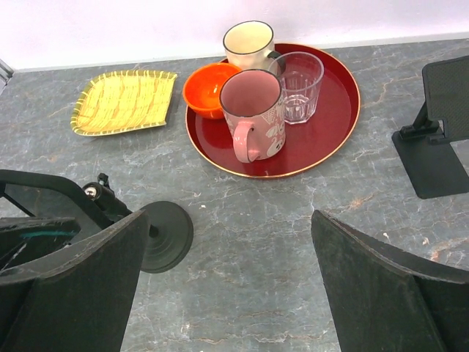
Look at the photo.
Q1. Which way should I jog the tool to line it up with the pink mug, left or right?
A1. Right.

Q2. In which lateral direction, left or right, does the black folding stand at (x=437, y=174) sit relative to the gripper?
A2. Right.

Q3. How far is the black folding stand at (x=437, y=174) in front of your fingers, counting only the direction they point?
A3. 0.181 m.

Q4. What side-to-side motion aligns the claw with the orange bowl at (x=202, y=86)?
A4. 0.052 m left.

Q5. How deep is the pink mug relative to the fingertips, in the gripper's pointing direction?
A5. 0.295 m.

